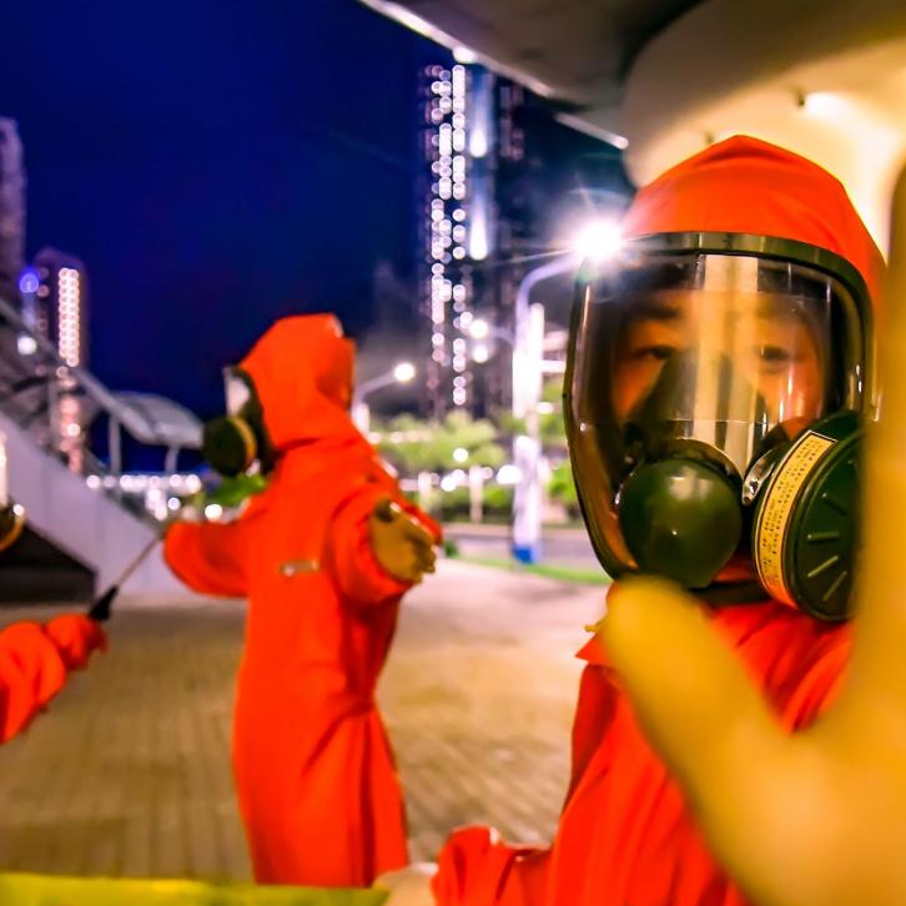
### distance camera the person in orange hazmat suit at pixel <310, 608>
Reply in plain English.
Maybe 2.45 meters.

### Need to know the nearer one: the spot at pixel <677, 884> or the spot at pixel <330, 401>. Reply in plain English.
Should be the spot at pixel <677, 884>.

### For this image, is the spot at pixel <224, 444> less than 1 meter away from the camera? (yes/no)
no

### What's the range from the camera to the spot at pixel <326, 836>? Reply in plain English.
I'd say 2.36 meters.

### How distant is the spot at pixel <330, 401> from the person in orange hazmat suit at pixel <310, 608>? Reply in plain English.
That's roughly 0.59 meters.

